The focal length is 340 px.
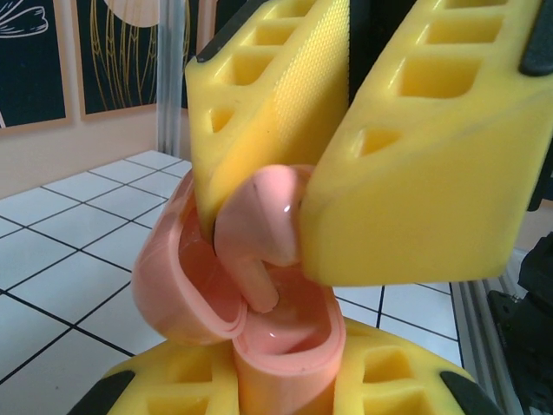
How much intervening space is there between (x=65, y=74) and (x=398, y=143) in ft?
2.290

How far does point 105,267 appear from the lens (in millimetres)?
440

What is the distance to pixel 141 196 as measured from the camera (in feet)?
2.062

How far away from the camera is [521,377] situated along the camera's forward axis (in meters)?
0.382

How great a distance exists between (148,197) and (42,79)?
9.88 inches

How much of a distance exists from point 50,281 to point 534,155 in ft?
1.565

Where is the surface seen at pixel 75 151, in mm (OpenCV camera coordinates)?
(-383, -107, 648)

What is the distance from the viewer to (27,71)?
1.728 feet

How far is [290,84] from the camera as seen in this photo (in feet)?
0.211

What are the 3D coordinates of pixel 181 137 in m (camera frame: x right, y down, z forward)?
(-0.245, -0.179, 0.879)

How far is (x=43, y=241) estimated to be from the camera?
46.5 cm

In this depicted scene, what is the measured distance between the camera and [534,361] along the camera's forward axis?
0.403 m

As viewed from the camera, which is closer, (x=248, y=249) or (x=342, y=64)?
(x=248, y=249)

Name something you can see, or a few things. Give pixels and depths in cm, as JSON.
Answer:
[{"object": "pink earbud", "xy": [260, 234], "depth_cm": 4.8}, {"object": "little pink case", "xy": [290, 347], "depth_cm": 6.6}]

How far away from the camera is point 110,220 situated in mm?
540

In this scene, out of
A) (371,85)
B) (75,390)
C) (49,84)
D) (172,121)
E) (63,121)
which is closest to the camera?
(371,85)

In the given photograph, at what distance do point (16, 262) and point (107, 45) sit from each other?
440 mm

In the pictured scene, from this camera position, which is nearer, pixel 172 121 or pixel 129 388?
pixel 129 388
